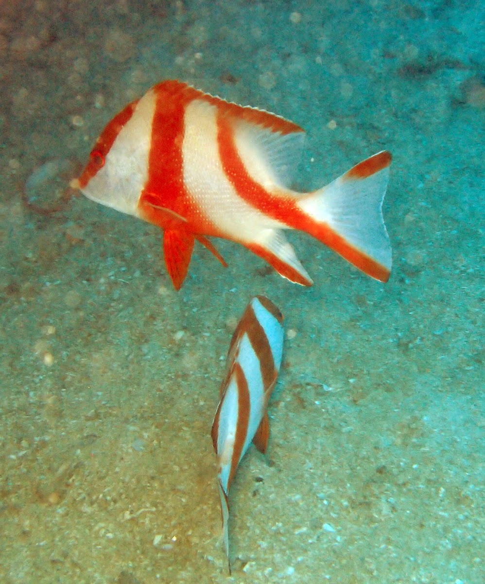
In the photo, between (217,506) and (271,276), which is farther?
(271,276)

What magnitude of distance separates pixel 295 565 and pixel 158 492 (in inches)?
31.5

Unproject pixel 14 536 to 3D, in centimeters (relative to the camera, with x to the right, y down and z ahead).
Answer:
(-118, 127, 240)

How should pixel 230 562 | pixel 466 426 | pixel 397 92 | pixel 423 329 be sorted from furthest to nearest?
pixel 397 92 > pixel 423 329 > pixel 466 426 > pixel 230 562

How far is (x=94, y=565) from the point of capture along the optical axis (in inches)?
89.2

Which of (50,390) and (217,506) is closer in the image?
(217,506)

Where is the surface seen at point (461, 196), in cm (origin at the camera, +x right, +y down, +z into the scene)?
(184, -80, 389)

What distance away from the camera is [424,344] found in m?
3.10

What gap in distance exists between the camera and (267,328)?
236cm

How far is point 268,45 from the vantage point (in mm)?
4887

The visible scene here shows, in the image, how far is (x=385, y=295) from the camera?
3.41 meters

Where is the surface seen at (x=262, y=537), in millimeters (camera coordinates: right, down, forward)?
(98, 1218, 2295)

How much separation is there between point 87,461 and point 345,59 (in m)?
4.50

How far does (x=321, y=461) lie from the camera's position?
2588 mm

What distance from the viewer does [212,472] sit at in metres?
2.56

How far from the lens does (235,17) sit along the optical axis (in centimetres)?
505

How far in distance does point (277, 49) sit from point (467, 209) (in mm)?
2605

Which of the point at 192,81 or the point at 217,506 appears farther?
the point at 192,81

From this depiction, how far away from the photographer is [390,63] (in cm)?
484

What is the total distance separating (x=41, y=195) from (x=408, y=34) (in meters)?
4.19

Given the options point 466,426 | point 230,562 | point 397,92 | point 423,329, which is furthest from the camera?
point 397,92

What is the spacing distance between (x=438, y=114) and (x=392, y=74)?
0.69 m

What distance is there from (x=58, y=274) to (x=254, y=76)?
278 cm
